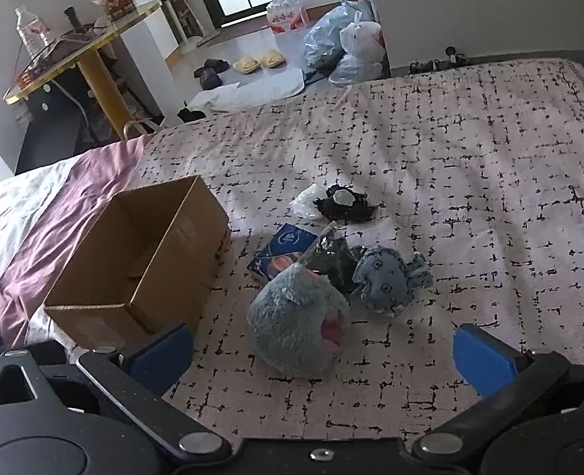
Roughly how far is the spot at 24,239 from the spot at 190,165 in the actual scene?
roughly 46cm
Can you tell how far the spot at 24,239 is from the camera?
80cm, roughly.
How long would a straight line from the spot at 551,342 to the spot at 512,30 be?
My estimate is 154cm.
